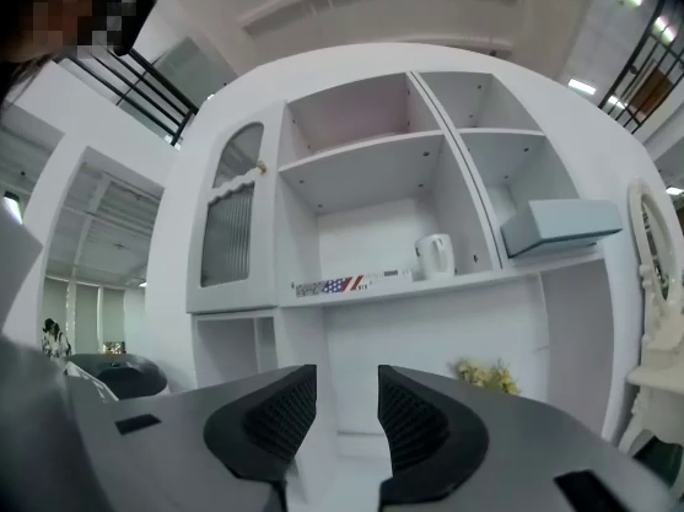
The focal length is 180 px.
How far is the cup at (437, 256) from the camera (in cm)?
35.5
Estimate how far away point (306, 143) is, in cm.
62.3
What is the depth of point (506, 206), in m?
0.490
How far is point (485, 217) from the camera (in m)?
0.284
